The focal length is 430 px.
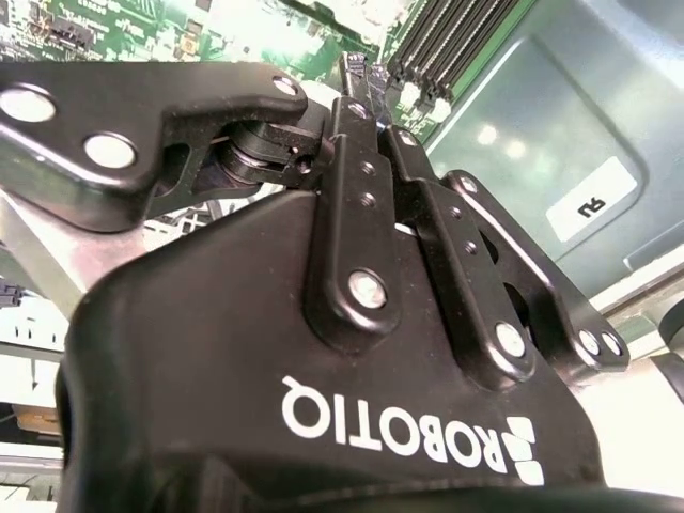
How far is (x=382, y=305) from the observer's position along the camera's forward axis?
71 mm

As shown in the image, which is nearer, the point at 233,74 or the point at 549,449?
the point at 549,449

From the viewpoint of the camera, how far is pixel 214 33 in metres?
0.20

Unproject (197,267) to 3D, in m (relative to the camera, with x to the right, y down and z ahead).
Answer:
(-0.023, 0.002, 0.068)

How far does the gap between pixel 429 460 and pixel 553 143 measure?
0.15 metres

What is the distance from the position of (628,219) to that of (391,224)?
9.2cm

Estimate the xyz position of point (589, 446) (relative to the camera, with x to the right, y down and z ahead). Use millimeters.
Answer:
(48, 37, 81)

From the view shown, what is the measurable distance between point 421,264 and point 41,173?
0.244ft

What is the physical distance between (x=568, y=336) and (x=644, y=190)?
6.7 cm

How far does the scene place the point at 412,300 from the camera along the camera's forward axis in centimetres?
8.6

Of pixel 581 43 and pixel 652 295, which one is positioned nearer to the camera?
pixel 652 295

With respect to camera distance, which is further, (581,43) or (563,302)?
(581,43)

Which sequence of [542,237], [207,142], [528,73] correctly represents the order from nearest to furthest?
[207,142]
[542,237]
[528,73]

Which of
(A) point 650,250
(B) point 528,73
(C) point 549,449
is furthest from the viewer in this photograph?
(B) point 528,73

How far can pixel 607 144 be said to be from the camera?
0.15 meters

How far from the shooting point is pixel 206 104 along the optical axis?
0.312 ft

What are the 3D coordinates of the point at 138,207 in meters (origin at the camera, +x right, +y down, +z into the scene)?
(-0.036, -0.009, 0.076)

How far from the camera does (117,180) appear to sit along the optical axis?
0.07 metres

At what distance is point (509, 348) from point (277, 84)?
89mm

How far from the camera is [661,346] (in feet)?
1.05

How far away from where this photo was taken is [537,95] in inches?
7.28

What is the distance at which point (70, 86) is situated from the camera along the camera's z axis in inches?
3.02

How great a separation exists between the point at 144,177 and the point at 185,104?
0.03m
